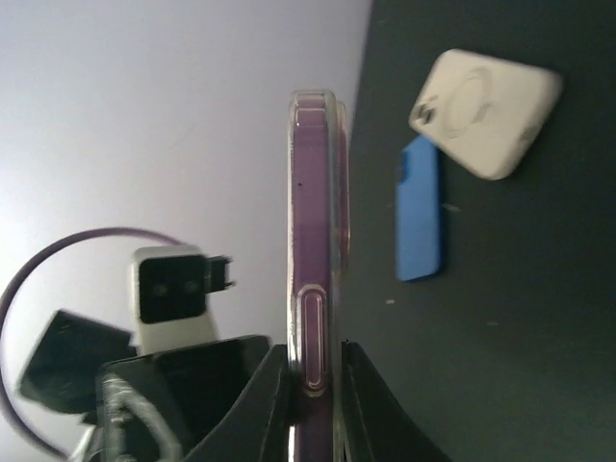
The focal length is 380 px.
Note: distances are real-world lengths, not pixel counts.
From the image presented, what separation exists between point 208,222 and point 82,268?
0.732 ft

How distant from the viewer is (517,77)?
25.5 cm

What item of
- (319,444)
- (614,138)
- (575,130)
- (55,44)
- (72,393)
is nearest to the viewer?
(319,444)

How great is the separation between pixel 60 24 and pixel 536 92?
0.685 meters

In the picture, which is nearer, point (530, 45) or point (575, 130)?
point (575, 130)

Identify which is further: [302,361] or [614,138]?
[614,138]

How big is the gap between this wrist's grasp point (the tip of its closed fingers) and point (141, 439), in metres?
0.145

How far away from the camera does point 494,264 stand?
269 millimetres

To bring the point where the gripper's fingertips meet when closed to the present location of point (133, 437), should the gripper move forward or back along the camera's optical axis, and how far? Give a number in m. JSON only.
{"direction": "forward", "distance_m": 0.093}

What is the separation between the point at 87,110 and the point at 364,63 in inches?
18.21

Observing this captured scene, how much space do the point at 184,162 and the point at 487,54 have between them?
0.500 metres

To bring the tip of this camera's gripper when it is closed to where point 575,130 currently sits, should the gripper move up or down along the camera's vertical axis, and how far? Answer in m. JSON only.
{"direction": "up", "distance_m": 0.093}

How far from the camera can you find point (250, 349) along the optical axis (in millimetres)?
232

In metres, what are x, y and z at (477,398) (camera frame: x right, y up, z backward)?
(0.124, -0.119, -0.266)

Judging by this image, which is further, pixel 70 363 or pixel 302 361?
pixel 70 363

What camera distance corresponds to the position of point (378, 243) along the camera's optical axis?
0.466 metres

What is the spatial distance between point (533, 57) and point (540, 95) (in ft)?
0.145

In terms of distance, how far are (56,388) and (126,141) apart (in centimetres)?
48.2

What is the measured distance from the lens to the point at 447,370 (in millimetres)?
304

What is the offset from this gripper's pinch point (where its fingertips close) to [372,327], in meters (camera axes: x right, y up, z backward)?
(0.079, -0.081, -0.356)

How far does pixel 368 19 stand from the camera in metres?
0.630

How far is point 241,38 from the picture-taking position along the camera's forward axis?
2.132ft

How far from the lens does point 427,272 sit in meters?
0.338

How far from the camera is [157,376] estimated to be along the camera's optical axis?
0.184 metres

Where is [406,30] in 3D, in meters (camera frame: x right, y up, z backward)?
(0.130, 0.255, -0.472)

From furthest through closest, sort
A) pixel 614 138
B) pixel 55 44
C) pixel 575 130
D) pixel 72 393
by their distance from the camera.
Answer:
pixel 55 44 > pixel 72 393 > pixel 575 130 > pixel 614 138

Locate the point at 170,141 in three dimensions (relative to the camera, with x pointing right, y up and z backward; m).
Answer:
(-0.229, 0.155, -0.646)
